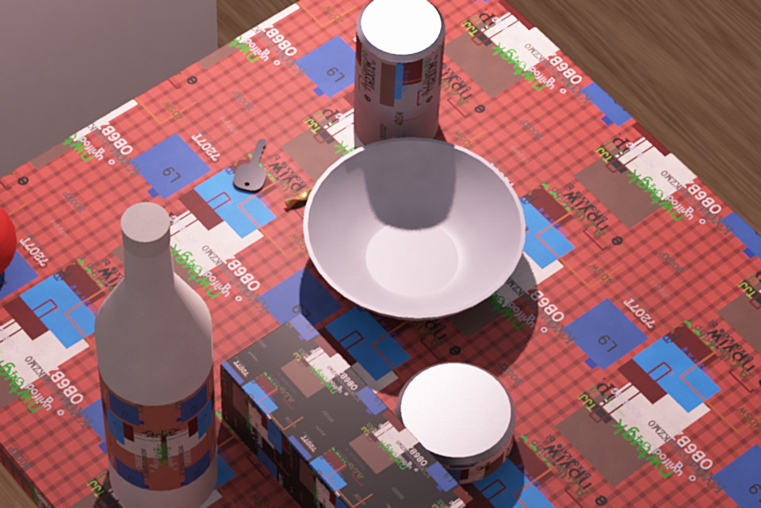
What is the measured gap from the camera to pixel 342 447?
178.4cm

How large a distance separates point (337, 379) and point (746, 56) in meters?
1.45

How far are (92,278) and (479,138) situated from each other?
0.32m

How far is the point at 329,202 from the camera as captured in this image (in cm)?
195.5

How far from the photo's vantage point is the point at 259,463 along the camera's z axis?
1857 millimetres

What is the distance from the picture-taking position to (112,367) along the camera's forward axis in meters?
1.69

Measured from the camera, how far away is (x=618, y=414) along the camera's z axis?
1890mm

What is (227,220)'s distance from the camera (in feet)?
6.49

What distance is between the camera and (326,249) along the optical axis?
6.361 ft

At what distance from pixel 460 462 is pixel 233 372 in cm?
17.0

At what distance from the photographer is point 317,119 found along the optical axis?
2037 millimetres

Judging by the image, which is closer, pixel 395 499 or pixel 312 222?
pixel 395 499

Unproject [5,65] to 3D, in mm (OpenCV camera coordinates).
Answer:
(-350, -176, 2456)

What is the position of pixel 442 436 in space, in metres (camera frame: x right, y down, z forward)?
(0.043, 0.127, 1.834)

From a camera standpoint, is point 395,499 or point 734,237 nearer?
point 395,499

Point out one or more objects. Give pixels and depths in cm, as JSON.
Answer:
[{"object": "can", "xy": [460, 417], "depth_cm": 184.3}, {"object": "bowl", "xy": [414, 228], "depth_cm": 197.5}]

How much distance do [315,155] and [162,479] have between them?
341mm

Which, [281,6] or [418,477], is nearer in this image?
[418,477]
